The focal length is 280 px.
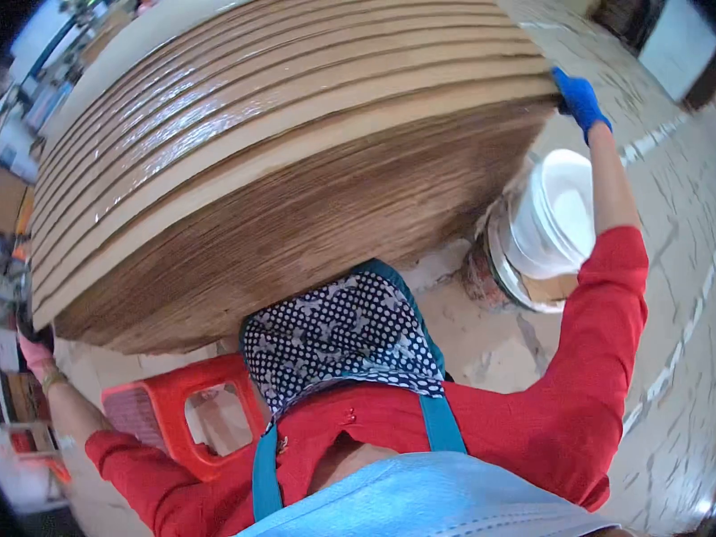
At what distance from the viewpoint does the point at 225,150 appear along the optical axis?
0.903 ft

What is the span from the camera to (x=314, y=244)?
1.606 ft

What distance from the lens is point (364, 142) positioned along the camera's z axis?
303 mm

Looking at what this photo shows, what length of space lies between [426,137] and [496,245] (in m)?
0.328

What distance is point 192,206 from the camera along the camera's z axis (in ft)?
0.884

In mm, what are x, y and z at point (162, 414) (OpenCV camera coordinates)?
(-421, 307, 412)

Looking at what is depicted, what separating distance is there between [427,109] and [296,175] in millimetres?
183

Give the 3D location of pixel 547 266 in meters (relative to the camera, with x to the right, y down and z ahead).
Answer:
(0.351, -0.005, 0.423)

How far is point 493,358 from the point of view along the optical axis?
794 millimetres

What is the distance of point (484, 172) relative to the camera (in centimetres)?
49.9

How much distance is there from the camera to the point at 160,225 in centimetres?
26.1

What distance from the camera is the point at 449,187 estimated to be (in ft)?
1.651

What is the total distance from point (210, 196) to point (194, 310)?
1.093 ft

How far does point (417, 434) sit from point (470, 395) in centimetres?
8.8

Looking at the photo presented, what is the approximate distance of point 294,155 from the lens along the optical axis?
288 millimetres

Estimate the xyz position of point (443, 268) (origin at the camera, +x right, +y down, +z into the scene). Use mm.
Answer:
(282, -2, 880)
